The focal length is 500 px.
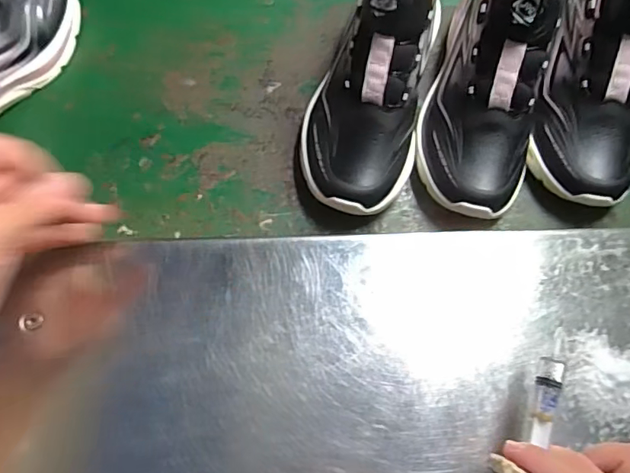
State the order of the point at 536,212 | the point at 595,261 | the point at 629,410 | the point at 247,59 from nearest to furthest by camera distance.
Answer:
the point at 629,410 < the point at 595,261 < the point at 536,212 < the point at 247,59

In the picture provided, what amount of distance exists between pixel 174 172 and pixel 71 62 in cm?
14.3

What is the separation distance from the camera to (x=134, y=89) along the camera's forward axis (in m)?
0.448

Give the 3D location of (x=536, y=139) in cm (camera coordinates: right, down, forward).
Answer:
(19.1, -8.3, 41.4)

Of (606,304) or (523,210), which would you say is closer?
(606,304)

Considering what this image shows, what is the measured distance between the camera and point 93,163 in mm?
422

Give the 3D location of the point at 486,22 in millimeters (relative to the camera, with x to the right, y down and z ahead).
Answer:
(131, -163, 370)

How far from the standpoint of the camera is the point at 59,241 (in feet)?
1.087

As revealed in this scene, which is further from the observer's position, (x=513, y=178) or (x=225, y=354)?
(x=513, y=178)

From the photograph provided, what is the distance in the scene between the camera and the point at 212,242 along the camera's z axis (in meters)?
0.372

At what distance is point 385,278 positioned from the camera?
368 mm

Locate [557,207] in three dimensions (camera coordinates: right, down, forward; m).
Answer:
(0.208, -0.025, 0.413)

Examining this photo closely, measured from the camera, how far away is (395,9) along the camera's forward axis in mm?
338

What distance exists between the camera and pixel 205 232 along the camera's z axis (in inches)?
16.02

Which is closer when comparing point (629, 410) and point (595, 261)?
point (629, 410)

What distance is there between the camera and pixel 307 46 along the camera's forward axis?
0.472 meters

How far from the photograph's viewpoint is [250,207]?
0.417 meters

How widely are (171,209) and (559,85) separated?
0.339m

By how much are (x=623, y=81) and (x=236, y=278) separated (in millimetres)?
330

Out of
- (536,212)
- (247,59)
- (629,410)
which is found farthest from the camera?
(247,59)

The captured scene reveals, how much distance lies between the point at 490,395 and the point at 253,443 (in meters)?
0.162

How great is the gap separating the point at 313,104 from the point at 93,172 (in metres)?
0.190

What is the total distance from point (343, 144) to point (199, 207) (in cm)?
13.0
